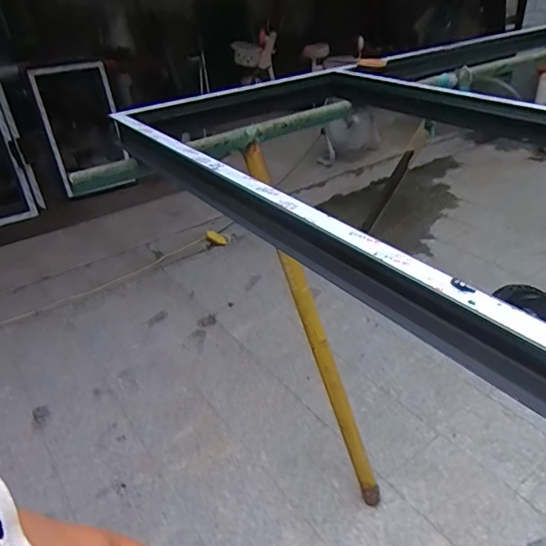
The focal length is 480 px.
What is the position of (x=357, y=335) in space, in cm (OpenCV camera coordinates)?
(39.7, 29.2, 223.0)

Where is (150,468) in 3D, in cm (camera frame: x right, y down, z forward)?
(-45.2, 71.9, 175.2)

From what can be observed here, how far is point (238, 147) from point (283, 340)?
41.49 inches

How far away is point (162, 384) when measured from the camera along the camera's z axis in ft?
6.740

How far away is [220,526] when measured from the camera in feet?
5.099

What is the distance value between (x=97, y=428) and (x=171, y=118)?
1245 millimetres

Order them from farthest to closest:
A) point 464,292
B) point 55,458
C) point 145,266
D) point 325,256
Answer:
point 145,266, point 55,458, point 325,256, point 464,292

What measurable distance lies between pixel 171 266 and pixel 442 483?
1840 mm

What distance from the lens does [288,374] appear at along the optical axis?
202.3 cm

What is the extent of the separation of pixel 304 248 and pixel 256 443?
123.6 centimetres

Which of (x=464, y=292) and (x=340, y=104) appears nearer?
(x=464, y=292)

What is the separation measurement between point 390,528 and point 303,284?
0.815 meters

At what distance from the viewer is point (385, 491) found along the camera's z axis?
1602 mm

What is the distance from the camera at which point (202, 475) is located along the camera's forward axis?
67.54 inches

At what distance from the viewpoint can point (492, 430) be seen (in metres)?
1.765

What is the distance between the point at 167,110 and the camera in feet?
4.331

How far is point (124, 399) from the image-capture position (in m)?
1.965

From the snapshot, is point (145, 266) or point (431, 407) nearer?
point (431, 407)

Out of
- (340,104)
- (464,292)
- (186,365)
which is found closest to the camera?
(464,292)

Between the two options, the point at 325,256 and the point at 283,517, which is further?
the point at 283,517

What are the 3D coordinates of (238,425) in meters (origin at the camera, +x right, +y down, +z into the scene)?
(-0.135, 0.595, 1.856)

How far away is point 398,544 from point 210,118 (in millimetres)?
1398

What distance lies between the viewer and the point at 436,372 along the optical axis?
201.4 centimetres
